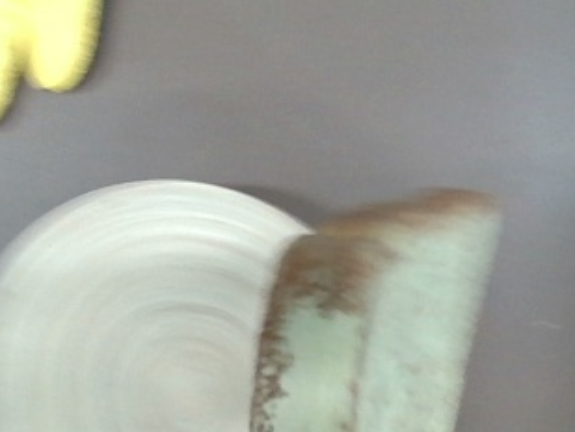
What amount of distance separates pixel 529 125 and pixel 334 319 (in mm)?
357

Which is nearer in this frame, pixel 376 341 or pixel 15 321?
pixel 376 341

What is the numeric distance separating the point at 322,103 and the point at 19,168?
0.226 meters

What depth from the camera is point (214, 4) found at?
513mm

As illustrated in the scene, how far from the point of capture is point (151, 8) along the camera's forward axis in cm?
52.2

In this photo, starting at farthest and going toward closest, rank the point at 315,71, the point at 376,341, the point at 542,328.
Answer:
the point at 315,71 → the point at 542,328 → the point at 376,341

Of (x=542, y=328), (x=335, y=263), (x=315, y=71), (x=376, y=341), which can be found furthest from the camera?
(x=315, y=71)

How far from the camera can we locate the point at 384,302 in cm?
19.6

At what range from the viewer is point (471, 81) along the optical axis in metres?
0.476

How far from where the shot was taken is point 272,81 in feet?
1.658

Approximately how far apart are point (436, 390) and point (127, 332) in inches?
13.10

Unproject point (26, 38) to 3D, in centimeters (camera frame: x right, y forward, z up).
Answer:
(-17.5, 52.3, 11.9)

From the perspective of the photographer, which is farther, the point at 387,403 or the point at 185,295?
the point at 185,295

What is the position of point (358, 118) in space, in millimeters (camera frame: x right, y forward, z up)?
(49, 493, 65)

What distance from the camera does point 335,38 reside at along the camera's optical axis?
0.496m

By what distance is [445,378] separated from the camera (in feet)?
0.757

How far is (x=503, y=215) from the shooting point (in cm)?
47.3

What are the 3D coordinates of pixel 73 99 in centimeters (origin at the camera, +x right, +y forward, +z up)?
(-14.9, 53.6, 8.0)

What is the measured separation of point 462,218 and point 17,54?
1.263 feet

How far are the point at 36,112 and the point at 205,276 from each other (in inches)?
6.78

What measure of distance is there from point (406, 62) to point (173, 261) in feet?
0.674

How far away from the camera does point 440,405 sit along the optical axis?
0.745ft

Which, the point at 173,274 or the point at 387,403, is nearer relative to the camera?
the point at 387,403
